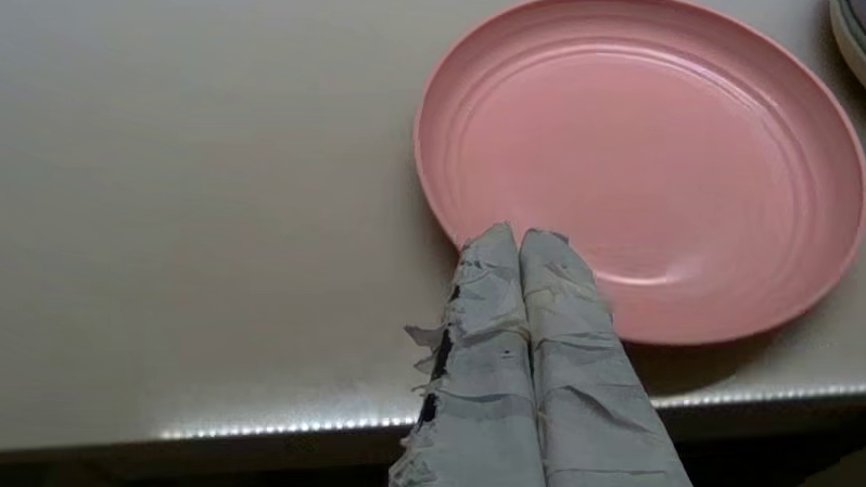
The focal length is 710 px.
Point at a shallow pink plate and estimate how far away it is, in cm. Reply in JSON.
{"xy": [642, 157], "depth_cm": 34.4}
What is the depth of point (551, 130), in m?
0.348
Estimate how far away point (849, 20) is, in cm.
35.3
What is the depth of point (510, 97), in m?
0.353
